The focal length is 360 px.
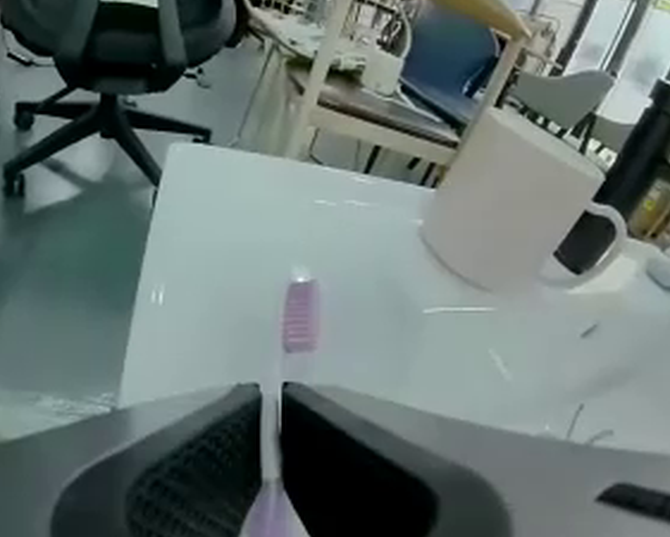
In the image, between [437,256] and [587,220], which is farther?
[587,220]

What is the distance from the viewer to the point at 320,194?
22.5 cm

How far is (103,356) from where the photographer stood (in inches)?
21.85

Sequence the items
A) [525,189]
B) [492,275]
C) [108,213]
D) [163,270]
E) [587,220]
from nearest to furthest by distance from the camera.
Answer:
[163,270] < [525,189] < [492,275] < [587,220] < [108,213]

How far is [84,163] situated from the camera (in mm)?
843

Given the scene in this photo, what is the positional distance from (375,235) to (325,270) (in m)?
0.049

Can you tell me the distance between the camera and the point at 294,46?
0.743 m

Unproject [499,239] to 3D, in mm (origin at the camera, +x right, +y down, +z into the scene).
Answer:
(95, -15, 206)

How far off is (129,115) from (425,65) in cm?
102.8

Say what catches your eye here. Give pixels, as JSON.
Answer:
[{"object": "toothbrush", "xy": [270, 485]}]

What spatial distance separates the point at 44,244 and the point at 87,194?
0.209 metres

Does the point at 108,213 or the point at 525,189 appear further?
the point at 108,213

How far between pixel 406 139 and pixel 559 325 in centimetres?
52.3

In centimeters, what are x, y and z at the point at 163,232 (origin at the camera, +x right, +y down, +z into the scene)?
(-8.2, -1.6, 16.0)

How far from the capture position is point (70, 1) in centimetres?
41.9

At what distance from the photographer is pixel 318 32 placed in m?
1.019

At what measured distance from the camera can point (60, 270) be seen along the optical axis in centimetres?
60.9

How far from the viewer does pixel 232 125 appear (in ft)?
4.468
